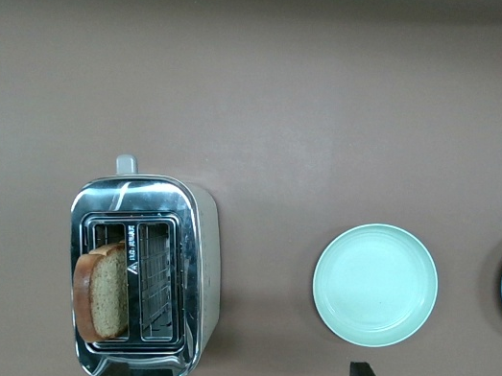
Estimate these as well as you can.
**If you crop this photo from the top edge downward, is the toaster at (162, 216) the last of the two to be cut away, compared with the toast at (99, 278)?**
no

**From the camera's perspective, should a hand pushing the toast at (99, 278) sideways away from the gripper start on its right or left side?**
right

